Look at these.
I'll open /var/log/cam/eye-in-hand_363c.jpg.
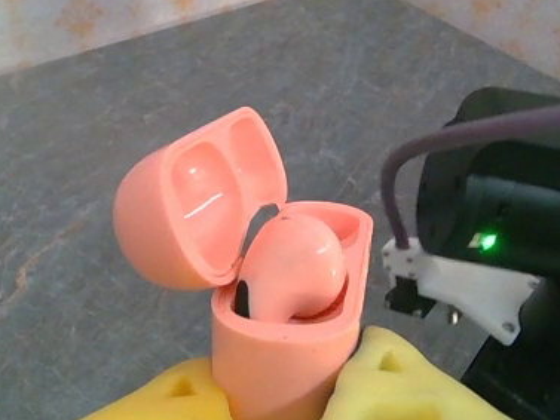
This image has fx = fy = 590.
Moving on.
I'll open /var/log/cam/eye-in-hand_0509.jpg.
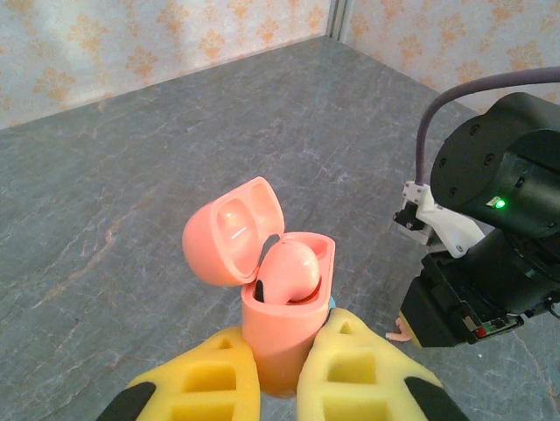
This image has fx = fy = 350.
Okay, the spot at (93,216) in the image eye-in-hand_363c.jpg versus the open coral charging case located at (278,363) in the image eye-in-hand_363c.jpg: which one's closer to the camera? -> the open coral charging case located at (278,363) in the image eye-in-hand_363c.jpg
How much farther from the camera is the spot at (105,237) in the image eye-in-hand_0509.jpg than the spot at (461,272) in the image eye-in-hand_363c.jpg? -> 0.08 metres
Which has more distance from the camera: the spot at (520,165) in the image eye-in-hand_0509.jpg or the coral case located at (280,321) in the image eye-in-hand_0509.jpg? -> the spot at (520,165) in the image eye-in-hand_0509.jpg
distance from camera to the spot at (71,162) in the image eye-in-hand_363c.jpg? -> 0.53 metres
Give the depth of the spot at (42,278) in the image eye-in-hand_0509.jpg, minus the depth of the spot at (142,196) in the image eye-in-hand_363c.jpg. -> 0.27 metres
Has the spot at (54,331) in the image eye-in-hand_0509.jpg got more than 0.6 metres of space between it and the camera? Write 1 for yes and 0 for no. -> 0
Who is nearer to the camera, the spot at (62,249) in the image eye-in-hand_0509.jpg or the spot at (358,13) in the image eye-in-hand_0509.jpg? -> the spot at (62,249) in the image eye-in-hand_0509.jpg
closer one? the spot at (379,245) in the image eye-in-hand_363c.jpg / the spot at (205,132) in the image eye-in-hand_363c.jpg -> the spot at (205,132) in the image eye-in-hand_363c.jpg
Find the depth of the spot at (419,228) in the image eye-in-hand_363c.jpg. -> 0.25 metres
